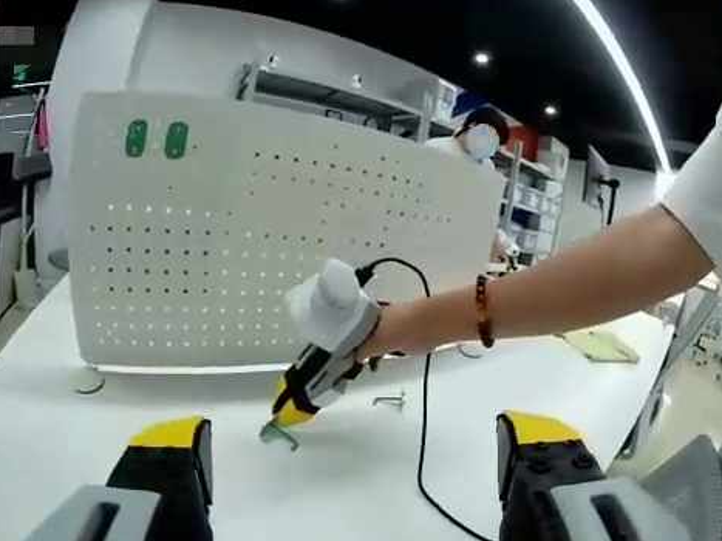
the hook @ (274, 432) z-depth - 34.6 cm
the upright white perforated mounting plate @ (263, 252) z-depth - 41.9 cm
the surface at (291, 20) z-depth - 233.6 cm
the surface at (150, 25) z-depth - 172.7 cm
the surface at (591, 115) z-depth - 346.1 cm
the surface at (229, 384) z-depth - 41.5 cm
